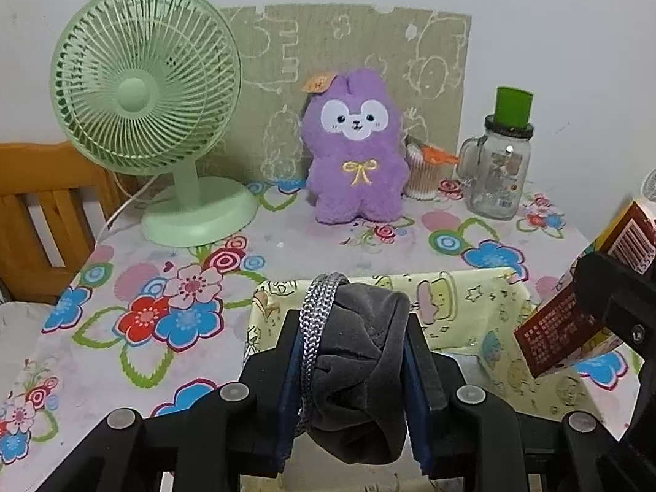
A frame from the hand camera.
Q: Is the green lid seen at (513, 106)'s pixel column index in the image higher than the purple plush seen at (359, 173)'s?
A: yes
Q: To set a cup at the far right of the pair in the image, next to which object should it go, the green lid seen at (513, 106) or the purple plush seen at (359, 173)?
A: the green lid
